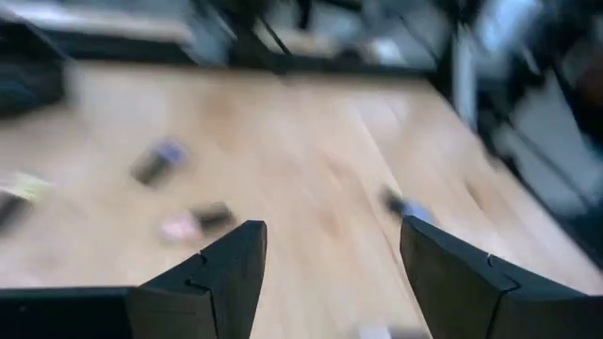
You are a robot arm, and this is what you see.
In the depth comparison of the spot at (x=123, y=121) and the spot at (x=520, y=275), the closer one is the spot at (x=520, y=275).
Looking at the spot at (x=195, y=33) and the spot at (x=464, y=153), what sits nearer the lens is the spot at (x=464, y=153).
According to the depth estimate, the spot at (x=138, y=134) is 35 cm from the camera.
